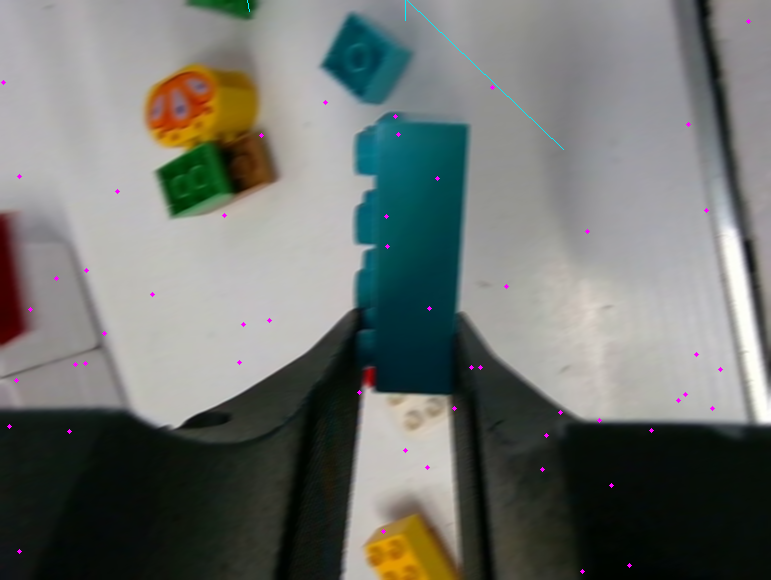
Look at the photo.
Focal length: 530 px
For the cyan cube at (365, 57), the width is 3.6 centimeters.
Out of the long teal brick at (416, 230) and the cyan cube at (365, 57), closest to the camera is the long teal brick.
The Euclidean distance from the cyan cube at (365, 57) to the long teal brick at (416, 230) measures 17.6 centimeters.
